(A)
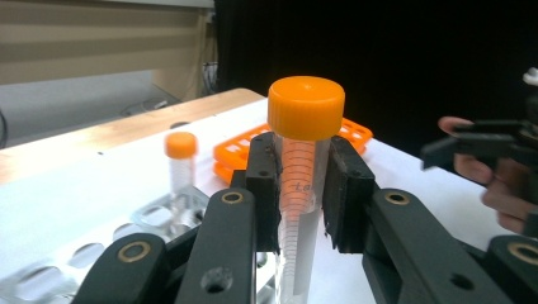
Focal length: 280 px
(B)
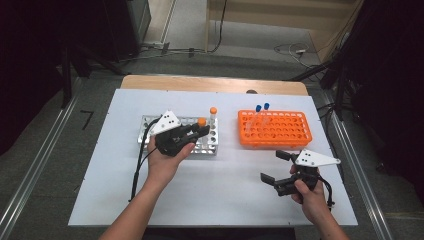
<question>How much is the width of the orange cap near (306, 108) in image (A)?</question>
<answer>My estimate is 0.023m.</answer>
